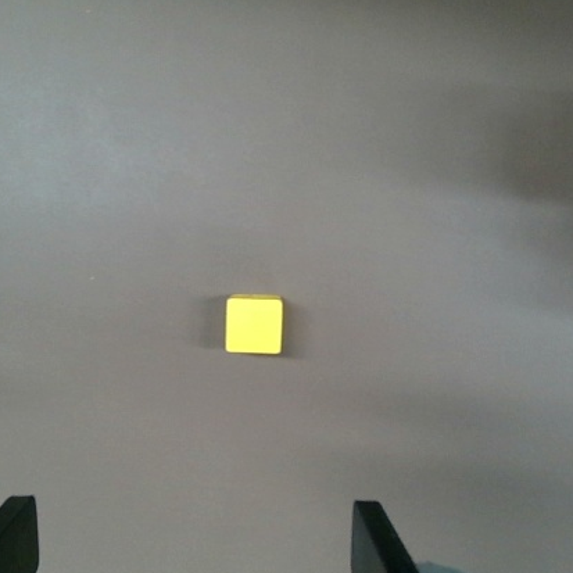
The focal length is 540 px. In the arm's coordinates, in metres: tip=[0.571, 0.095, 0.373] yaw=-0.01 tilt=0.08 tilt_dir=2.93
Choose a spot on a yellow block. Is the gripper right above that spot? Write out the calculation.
Yellow block: at (254, 317)
Spot straight below the gripper: (249, 346)
Error right in the image ≈ 0.005 m
Error up in the image ≈ 0.027 m
Image right, in the arm's axes = (cos(yaw), sin(yaw)) = (cos(-0.01), sin(-0.01)) = (1.000, -0.010)
Image up, in the arm's axes = (-sin(yaw), cos(yaw)) = (0.010, 1.000)
Move = error right × image right + error up × image up = 0.005 × (1.000, -0.010) + 0.027 × (0.010, 1.000) = (0.005, 0.027) m
Goal = tip + move = (0.571, 0.095) + (0.005, 0.027) = (0.576, 0.122) m
Distance to move = √(0.005² + 0.027²) = 0.027 m
Lined up (within 0.02 m)? 0.027 ≥ 0.02, so no
